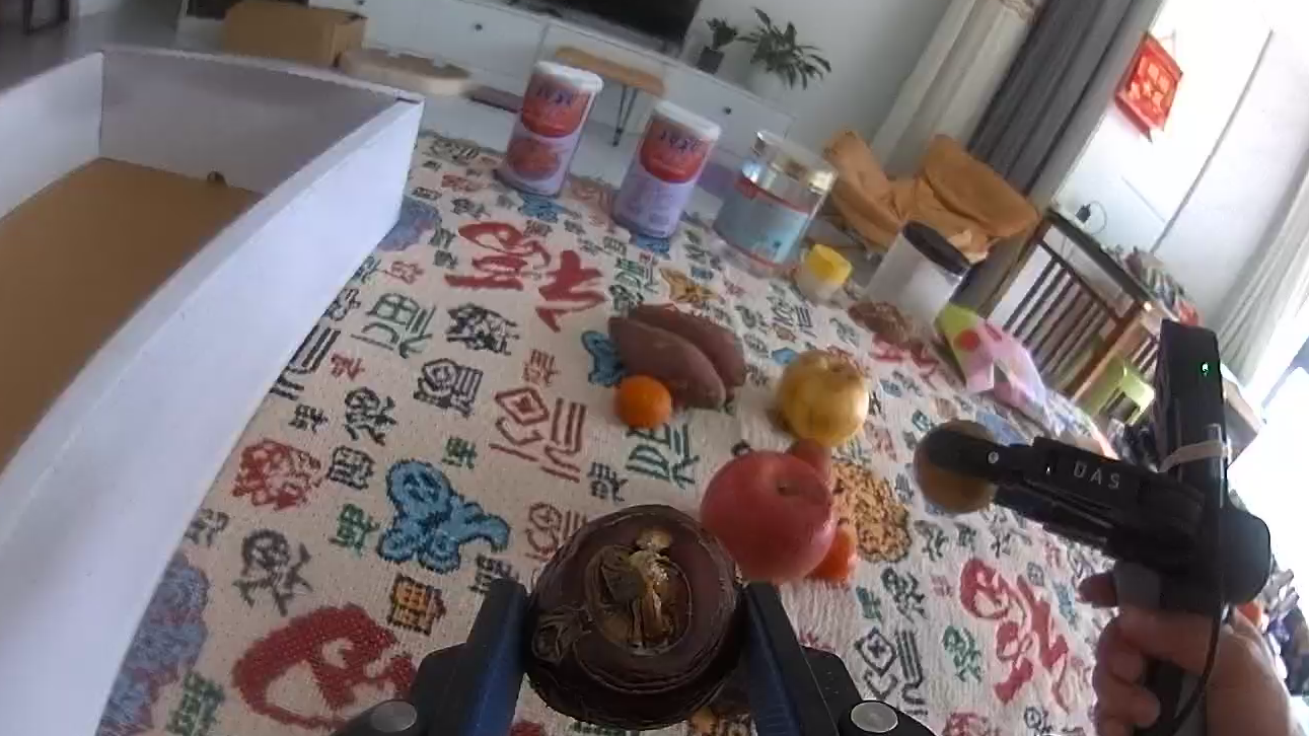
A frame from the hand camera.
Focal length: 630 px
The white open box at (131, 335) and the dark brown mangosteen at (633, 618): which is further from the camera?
the white open box

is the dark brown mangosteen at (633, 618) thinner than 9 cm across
yes

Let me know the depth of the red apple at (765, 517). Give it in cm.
~27.6 cm

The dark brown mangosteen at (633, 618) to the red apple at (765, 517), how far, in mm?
~179 mm

